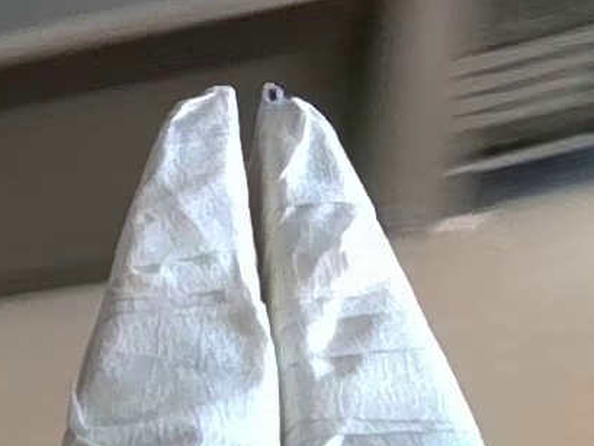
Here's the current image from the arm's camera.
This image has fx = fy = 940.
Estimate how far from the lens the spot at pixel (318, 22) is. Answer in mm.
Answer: 285 millimetres
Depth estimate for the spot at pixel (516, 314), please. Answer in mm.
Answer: 519 millimetres
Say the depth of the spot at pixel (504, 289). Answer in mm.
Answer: 523 millimetres
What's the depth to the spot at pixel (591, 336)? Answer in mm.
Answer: 512 millimetres
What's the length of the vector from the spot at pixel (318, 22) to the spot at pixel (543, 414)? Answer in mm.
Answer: 292 millimetres
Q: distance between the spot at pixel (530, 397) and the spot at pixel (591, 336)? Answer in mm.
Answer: 45 millimetres
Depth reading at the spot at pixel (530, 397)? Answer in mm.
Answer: 506 millimetres
